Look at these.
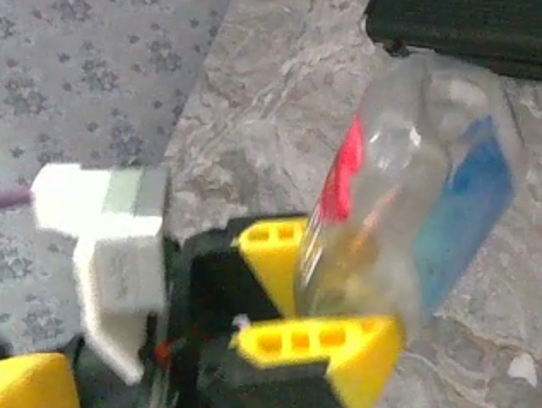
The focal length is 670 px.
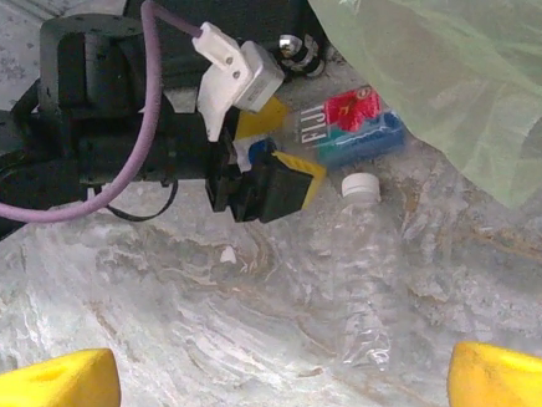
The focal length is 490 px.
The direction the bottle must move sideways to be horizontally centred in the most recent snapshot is left.
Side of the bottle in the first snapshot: right.
